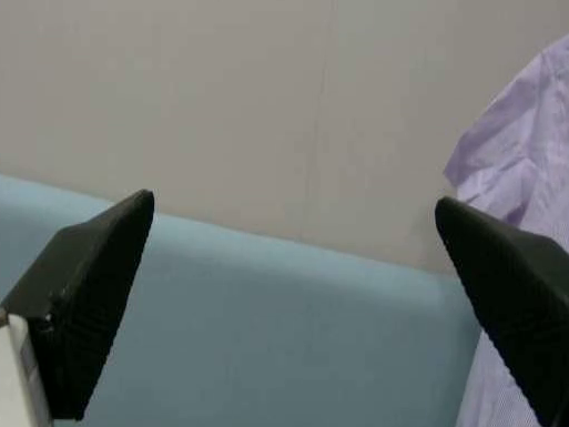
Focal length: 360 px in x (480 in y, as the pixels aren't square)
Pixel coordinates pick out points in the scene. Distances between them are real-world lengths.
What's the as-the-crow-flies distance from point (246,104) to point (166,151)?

Around 18.0 cm

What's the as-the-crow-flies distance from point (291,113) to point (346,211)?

Around 19.5 cm

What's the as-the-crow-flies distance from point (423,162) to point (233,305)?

Around 45.2 cm

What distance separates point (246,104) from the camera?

Around 73.0 cm

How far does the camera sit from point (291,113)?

Around 73.8 cm

